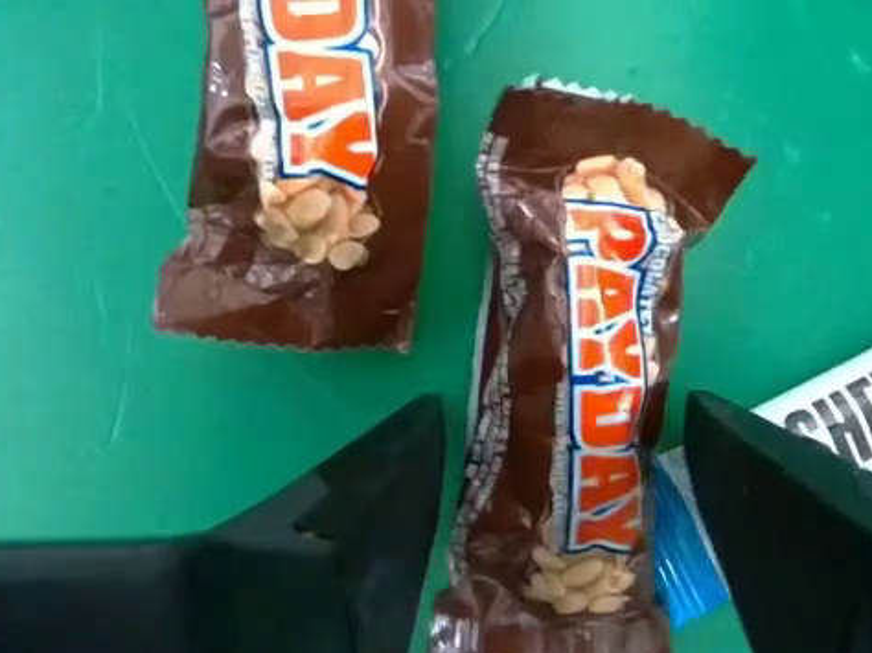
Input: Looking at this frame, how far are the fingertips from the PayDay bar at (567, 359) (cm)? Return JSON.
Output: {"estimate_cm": 2.9}
